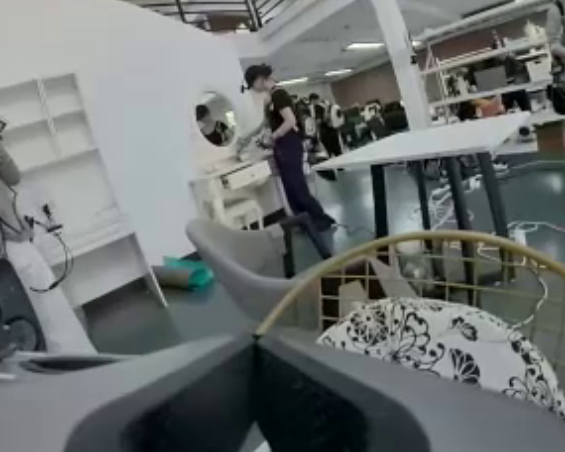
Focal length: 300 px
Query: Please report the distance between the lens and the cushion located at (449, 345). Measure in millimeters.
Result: Its depth is about 339 mm.
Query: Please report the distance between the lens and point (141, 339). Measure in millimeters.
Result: Its depth is about 1608 mm.
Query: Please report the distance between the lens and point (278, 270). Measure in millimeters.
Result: Its depth is about 1027 mm.
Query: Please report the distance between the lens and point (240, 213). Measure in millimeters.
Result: Its depth is about 2574 mm.
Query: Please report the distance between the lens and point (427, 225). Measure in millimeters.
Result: Its depth is about 1394 mm.
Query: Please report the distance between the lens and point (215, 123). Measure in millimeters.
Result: Its depth is about 2905 mm.
